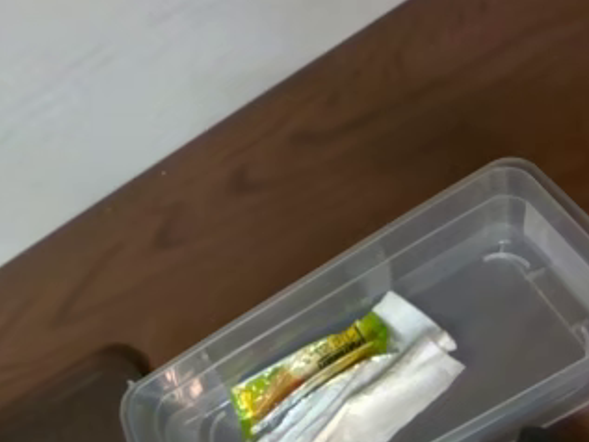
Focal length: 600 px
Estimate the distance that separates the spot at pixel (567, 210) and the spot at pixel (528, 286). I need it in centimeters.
8.9 centimetres.
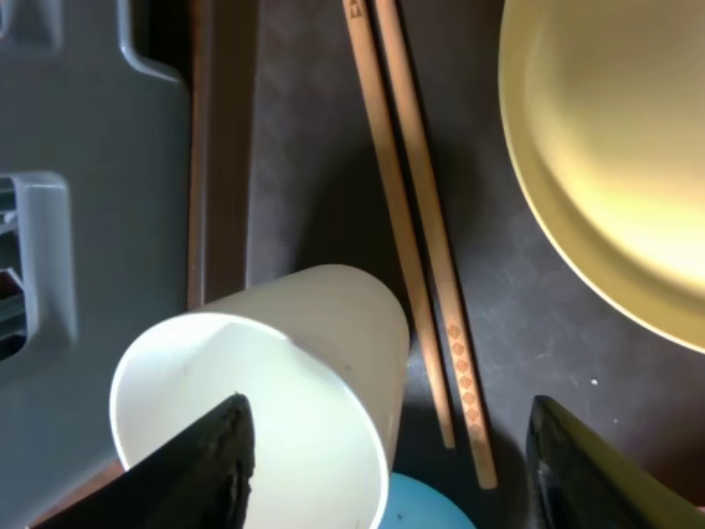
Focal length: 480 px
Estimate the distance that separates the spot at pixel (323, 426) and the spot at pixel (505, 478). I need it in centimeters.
8.1 centimetres.
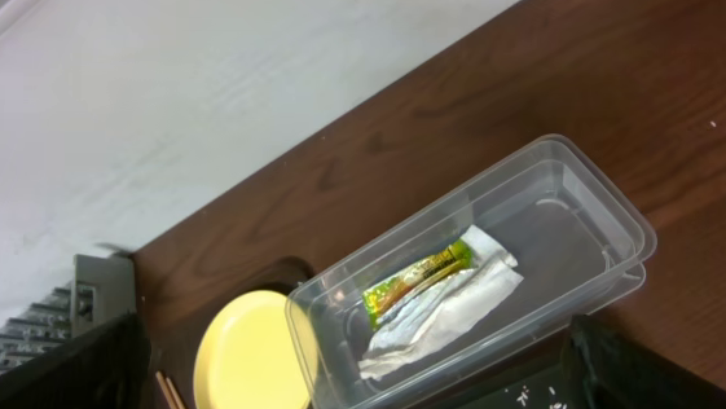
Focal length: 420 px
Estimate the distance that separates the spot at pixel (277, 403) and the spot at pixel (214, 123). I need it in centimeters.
36.8 centimetres.
